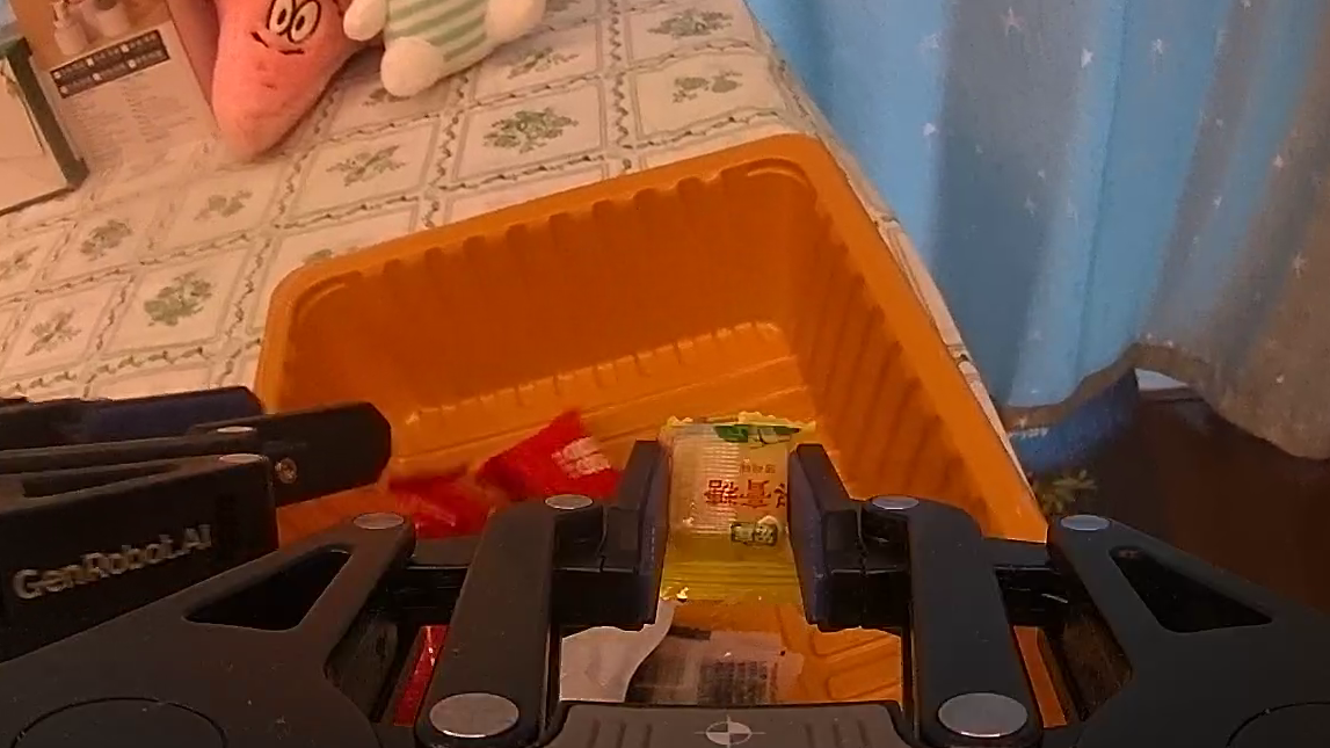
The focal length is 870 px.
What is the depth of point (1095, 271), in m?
0.970
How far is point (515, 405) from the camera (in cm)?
32.8
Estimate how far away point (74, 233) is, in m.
0.480
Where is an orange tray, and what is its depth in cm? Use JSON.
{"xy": [732, 278], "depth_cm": 33.3}
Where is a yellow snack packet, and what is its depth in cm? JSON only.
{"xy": [726, 546], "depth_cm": 12.4}
